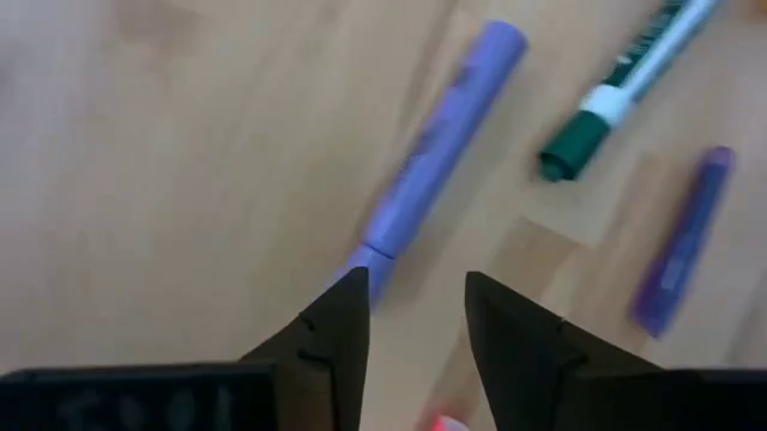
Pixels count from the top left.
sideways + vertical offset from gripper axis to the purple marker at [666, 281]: right by 0.111 meters / down by 0.027 meters
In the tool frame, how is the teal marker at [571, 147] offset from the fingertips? right by 0.059 meters / up by 0.031 meters / forward by 0.049 meters
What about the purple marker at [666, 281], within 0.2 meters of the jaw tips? yes
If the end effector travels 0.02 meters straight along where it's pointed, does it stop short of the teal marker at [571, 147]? yes
